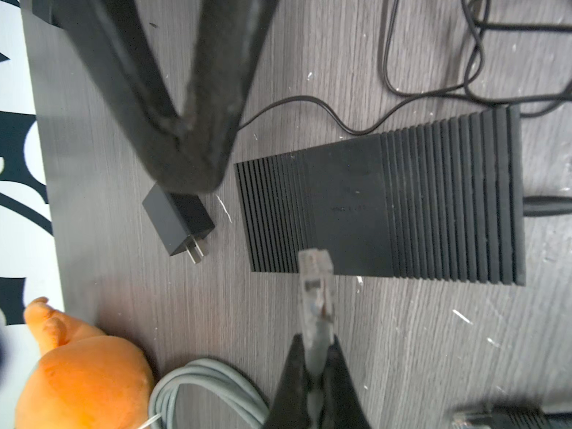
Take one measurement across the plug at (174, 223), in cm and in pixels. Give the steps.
True size ≈ 4.1 cm
Edge pixels: (158, 233), (204, 208)
Size in the image = √((204 - 158)² + (233 - 208)²) = 52 px
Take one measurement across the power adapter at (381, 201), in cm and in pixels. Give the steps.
True size ≈ 13.8 cm
Edge pixels: (242, 207), (523, 195)
Size in the image = √((523 - 242)² + (207 - 195)²) = 281 px
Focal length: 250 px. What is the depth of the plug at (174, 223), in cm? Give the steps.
Depth = focal length · true size / size in the image = 250 · 4.1 / 52 = 19.7 cm
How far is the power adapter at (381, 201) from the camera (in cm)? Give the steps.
Depth = focal length · true size / size in the image = 250 · 13.8 / 281 = 12.3 cm
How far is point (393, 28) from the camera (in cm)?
12.7
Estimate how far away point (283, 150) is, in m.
0.167
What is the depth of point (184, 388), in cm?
26.8
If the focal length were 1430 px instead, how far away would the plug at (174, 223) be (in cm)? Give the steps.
Depth = focal length · true size / size in the image = 1430 · 4.1 / 52 = 112.7 cm
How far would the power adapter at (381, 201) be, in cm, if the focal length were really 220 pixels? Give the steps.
Depth = focal length · true size / size in the image = 220 · 13.8 / 281 = 10.8 cm
